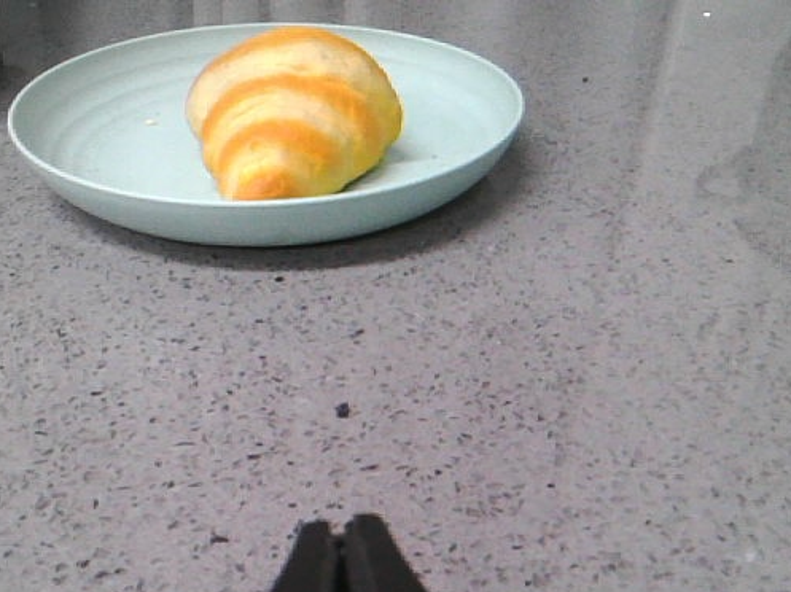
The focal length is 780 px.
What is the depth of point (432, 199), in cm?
26.4
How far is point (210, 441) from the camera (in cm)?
19.4
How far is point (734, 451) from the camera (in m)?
0.191
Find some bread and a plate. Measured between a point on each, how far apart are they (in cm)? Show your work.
Bread: at (293, 112), depth ≈ 27.6 cm
Plate: at (97, 123), depth ≈ 34.6 cm
Offset across the image ≈ 9.3 cm
Depth offset = 34.6 − 27.6 = 7.0 cm
Straight-line distance = √(offset across the image² + depth offset²) = √(9.3² + 7.0²) = 11.6 cm
